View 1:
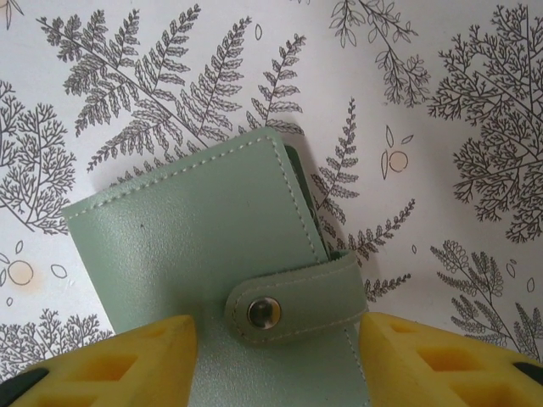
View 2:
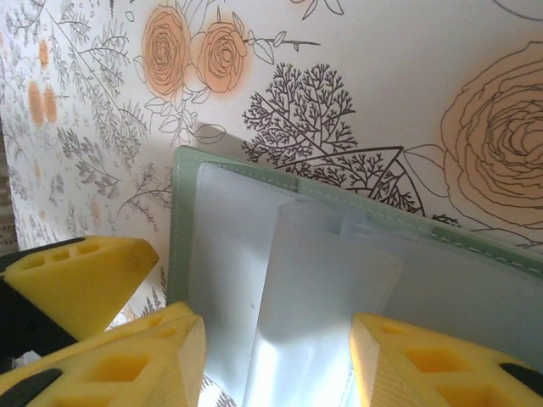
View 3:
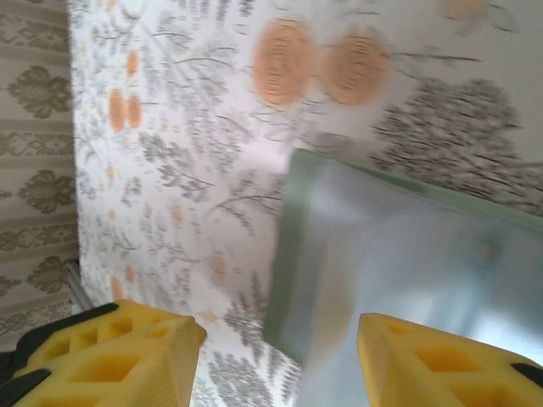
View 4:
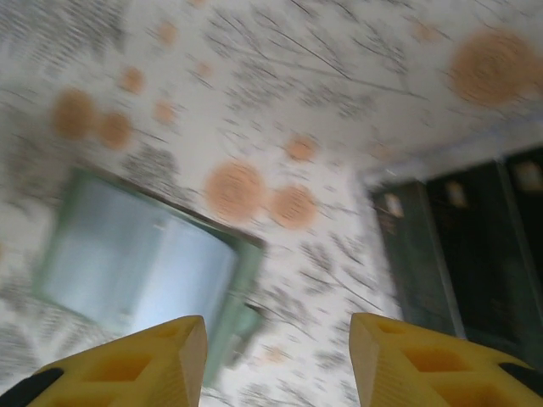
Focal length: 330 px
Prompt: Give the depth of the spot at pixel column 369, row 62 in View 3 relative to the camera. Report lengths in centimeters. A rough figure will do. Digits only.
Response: 13

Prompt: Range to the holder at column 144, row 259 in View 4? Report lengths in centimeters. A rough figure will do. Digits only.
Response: 24

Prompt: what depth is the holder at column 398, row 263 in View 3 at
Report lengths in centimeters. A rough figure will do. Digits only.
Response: 13

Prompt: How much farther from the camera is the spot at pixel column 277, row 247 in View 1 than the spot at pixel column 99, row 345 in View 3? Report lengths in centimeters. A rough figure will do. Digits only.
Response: 3

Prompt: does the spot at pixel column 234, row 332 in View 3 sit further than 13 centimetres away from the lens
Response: Yep.

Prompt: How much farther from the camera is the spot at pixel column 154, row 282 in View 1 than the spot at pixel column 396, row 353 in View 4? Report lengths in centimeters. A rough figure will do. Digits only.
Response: 3

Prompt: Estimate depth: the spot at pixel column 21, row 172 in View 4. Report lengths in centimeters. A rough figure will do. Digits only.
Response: 27

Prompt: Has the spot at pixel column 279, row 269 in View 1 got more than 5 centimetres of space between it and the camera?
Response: Yep.

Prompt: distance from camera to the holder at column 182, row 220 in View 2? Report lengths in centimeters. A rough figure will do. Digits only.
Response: 16

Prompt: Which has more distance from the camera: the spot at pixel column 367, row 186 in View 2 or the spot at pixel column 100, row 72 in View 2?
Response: spot at pixel column 100, row 72 in View 2

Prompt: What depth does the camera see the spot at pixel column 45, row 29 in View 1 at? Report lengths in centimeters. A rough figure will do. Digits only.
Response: 11

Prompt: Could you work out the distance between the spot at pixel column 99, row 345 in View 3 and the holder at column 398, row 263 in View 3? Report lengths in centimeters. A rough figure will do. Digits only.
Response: 10

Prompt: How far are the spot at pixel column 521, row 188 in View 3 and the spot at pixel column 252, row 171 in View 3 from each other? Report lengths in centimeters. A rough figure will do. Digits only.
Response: 12

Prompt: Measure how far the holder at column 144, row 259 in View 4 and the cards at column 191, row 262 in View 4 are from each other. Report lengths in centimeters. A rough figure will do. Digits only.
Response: 4

